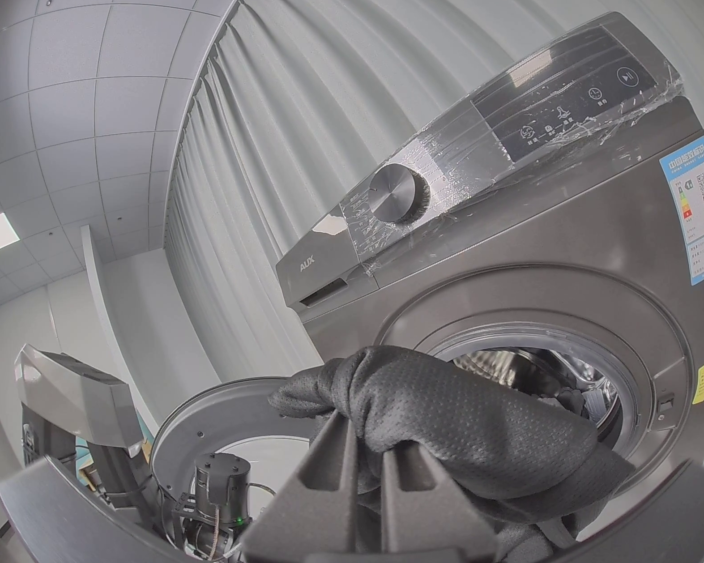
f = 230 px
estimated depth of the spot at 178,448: 25.5 cm
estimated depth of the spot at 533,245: 16.4 cm
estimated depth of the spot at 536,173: 14.2 cm
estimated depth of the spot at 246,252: 149.7 cm
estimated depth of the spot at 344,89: 74.9 cm
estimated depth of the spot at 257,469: 27.6 cm
